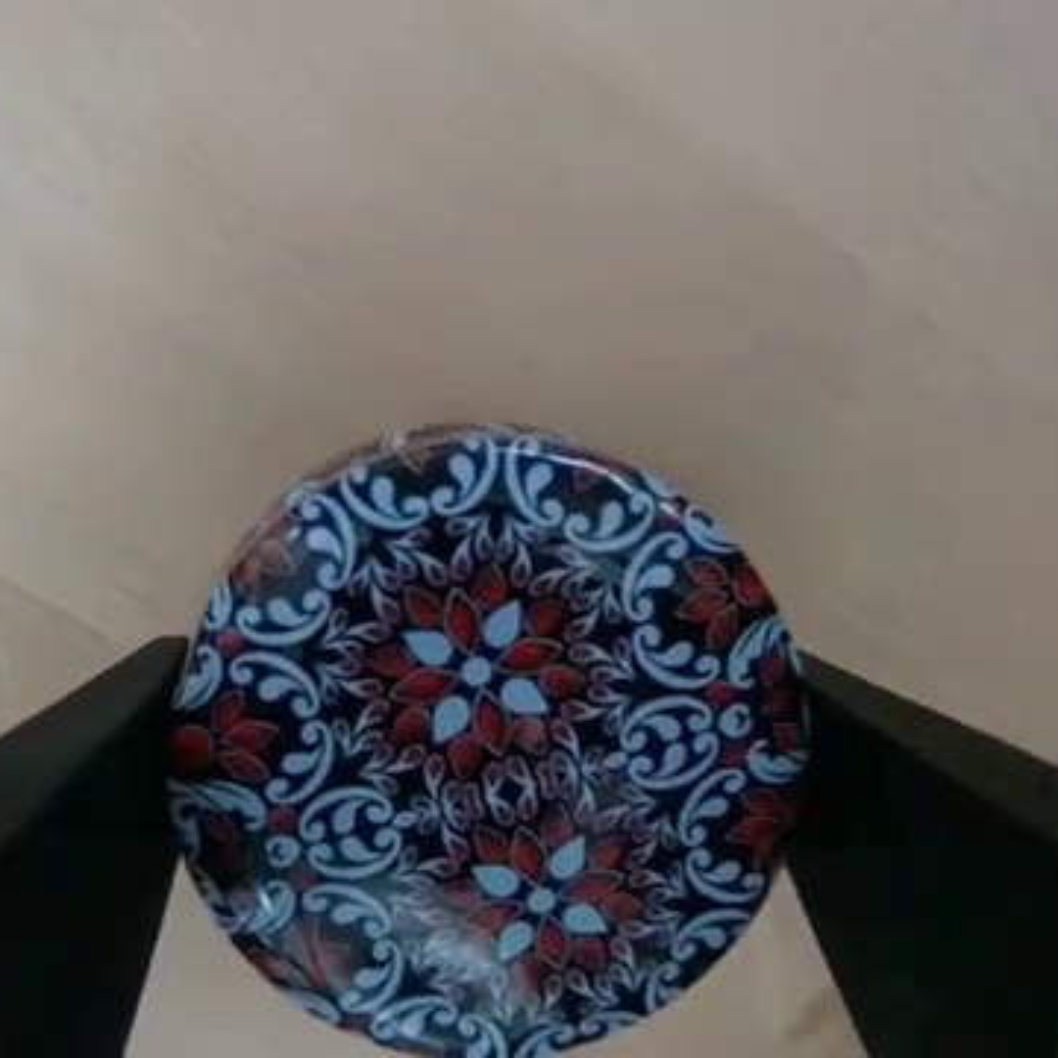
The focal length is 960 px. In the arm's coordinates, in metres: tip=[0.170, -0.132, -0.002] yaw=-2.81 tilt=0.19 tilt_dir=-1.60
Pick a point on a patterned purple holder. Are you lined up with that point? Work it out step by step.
Patterned purple holder: pixel (480, 733)
Spot straight below the gripper: (485, 688)
Gap right in the image ≈ -0.004 m
Gap up in the image ≈ 0.004 m
Image right, in the arm's axes = (cos(yaw), sin(yaw)) = (cos(-2.81), sin(-2.81)) = (-0.946, -0.326)
Image up, in the arm's axes = (-sin(yaw), cos(yaw)) = (0.326, -0.946)
Move = gap right × image right + gap up × image up = -0.004 × (-0.946, -0.326) + 0.004 × (0.326, -0.946) = (0.005, -0.002) m
Target = tip + move = (0.170, -0.132) + (0.005, -0.002) = (0.175, -0.134) m
Distance to move = √(0.005² + (-0.002)²) = 0.005 m
Lined up (within 0.02 m)? 0.005 < 0.02, so yes
